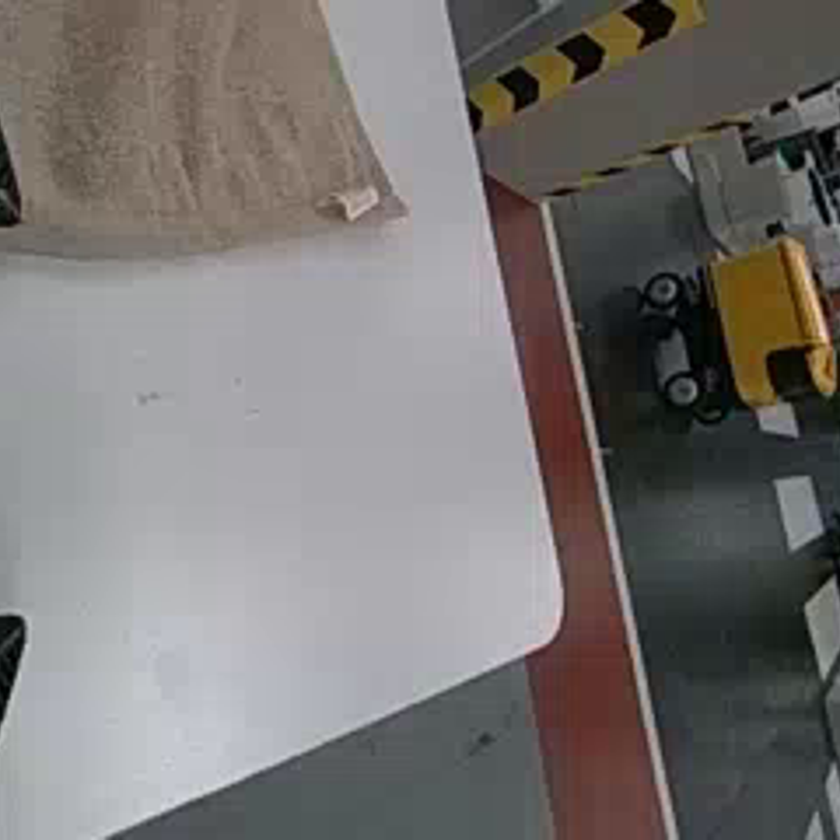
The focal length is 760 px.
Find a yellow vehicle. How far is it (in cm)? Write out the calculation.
Location: (764, 288)
Edges: (756, 252), (792, 398)
Size in pixels = √((792 - 756)² + (398 - 252)²) = 150 px
Physical size ≈ 71.4 cm
Distance = focal length · physical size / size in pixels = 760 · 71.4 / 150 = 361.8 cm
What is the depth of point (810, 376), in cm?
344.1
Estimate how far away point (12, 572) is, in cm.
22.2
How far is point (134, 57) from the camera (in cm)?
29.3
